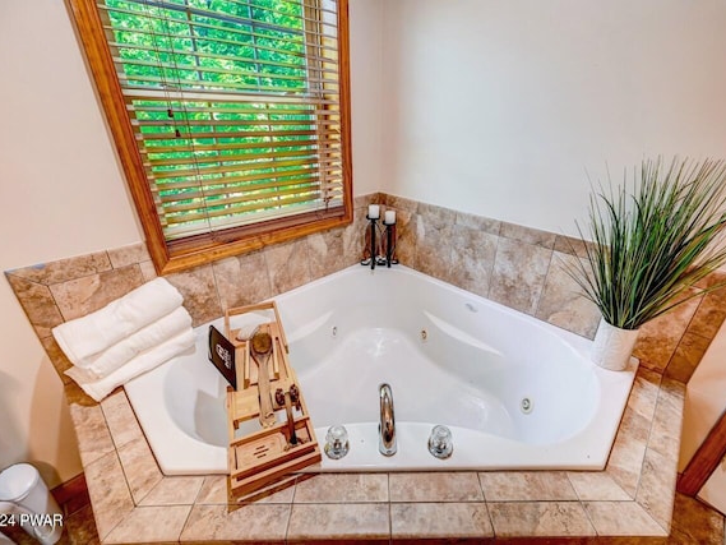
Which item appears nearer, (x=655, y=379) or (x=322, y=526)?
(x=322, y=526)

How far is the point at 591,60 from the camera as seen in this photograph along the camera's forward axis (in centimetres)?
109

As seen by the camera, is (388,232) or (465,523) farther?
(388,232)

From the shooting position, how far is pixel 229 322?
57.5 inches

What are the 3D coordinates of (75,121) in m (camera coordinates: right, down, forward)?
(-0.89, -0.47, 1.04)

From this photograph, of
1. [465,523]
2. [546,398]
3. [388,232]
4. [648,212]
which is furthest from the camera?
[388,232]

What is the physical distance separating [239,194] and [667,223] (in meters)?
1.60

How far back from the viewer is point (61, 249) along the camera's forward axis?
1.13 m

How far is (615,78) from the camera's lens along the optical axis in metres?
1.05

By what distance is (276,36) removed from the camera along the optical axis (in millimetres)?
1355

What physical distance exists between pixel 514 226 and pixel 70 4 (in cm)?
169

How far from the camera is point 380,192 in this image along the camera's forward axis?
2005mm

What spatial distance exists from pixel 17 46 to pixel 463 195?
5.32 ft

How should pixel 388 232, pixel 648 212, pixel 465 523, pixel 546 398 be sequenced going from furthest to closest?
1. pixel 388 232
2. pixel 546 398
3. pixel 648 212
4. pixel 465 523

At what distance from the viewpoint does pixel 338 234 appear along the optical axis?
73.6 inches

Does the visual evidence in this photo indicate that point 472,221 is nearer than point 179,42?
No

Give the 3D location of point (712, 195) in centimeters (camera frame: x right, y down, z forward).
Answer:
(111, -24, 97)

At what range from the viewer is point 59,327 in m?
1.13

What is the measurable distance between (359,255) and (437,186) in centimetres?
64

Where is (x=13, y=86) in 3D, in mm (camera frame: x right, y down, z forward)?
(-963, -515, 933)

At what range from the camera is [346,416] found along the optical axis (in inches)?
63.4

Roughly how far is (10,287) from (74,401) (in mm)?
419

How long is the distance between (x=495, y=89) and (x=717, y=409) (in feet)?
4.97
